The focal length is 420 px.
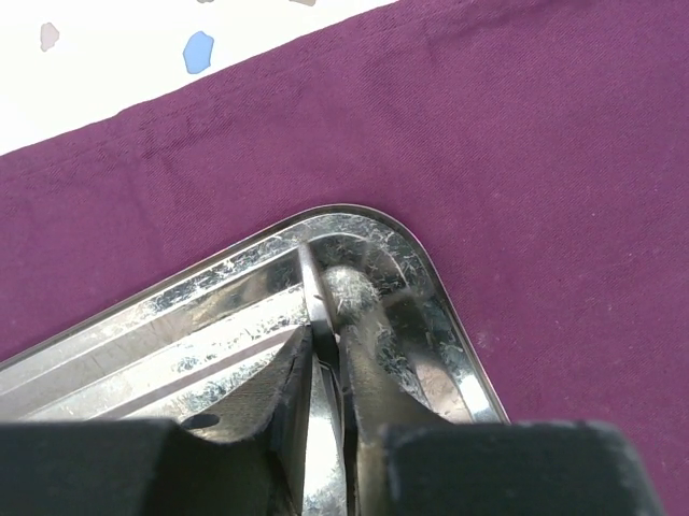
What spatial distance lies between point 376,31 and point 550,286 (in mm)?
102

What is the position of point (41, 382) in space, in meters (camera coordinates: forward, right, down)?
(0.162, -0.121, 0.047)

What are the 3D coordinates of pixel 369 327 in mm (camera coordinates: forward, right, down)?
(142, 6, 22)

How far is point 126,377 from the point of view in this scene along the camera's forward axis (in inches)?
6.20

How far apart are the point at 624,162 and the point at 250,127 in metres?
0.123

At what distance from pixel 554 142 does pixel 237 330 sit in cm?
12.5

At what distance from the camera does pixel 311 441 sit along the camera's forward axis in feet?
0.481

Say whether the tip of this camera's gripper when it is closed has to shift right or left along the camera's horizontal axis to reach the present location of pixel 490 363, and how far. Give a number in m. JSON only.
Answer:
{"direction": "right", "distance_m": 0.055}

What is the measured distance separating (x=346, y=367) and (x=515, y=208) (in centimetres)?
7.8

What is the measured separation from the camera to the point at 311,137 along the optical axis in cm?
14.3

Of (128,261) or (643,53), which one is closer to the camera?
(643,53)

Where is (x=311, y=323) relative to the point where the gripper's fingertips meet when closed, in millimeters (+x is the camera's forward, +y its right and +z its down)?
(-8, -5, -4)

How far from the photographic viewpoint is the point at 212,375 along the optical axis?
15.3 centimetres

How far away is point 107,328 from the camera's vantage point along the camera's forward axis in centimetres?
15.7

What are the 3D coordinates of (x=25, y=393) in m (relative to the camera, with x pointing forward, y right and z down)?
(0.163, -0.129, 0.052)

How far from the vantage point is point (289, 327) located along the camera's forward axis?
149mm

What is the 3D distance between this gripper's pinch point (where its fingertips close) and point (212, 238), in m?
0.053

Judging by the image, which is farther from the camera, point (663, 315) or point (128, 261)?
point (128, 261)

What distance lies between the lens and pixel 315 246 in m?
0.144

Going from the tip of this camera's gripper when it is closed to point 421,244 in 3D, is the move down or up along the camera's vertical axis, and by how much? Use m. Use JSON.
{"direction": "up", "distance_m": 0.030}

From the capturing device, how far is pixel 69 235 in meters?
0.156

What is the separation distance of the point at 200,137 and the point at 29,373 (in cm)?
11.5

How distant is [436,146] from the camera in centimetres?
13.8

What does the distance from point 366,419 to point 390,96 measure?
107mm
